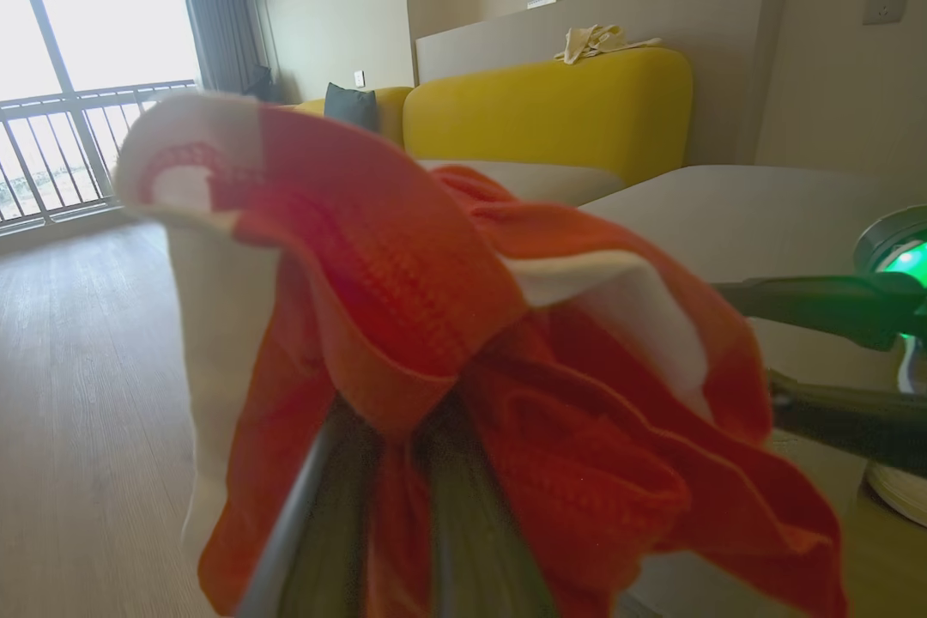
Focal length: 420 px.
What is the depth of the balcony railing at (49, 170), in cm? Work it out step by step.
True span ≈ 76.1 cm
Edges: (39, 97), (56, 213)
Apparent span = √((56 - 39)² + (213 - 97)²) = 117 px
Depth = focal length × true span / apparent span = 420 × 76.1 / 117 = 273.2 cm
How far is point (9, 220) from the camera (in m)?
2.656
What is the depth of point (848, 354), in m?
0.374
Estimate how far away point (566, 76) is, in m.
1.284
